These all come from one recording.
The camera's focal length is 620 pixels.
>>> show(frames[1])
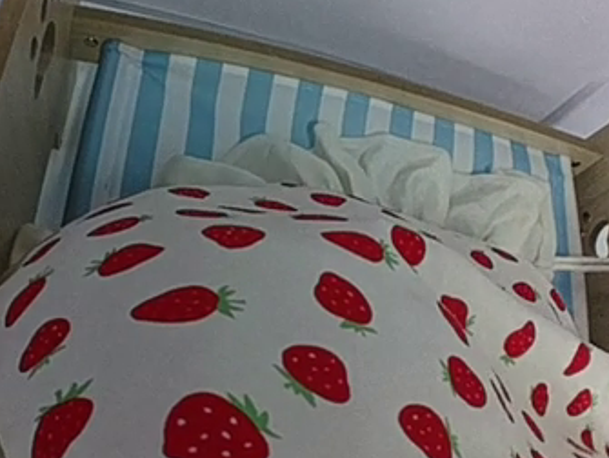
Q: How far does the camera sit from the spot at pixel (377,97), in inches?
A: 19.1 in
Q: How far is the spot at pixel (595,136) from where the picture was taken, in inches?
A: 21.3 in
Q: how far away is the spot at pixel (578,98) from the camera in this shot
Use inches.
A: 23.2 in
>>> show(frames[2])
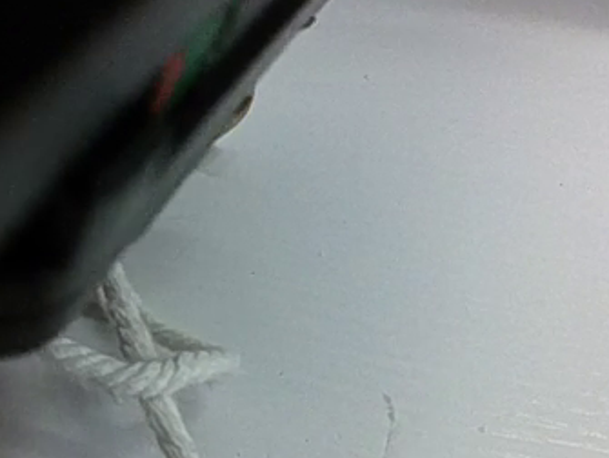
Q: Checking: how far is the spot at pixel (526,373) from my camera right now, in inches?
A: 5.1 in
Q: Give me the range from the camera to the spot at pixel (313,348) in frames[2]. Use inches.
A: 5.3 in
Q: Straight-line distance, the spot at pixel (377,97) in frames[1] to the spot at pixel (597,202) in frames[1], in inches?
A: 9.1 in
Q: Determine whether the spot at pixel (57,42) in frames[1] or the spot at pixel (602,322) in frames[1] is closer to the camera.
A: the spot at pixel (57,42) in frames[1]
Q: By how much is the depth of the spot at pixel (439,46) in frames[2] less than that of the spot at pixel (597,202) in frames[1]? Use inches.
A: 12.0 in
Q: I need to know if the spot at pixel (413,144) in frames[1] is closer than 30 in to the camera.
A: yep
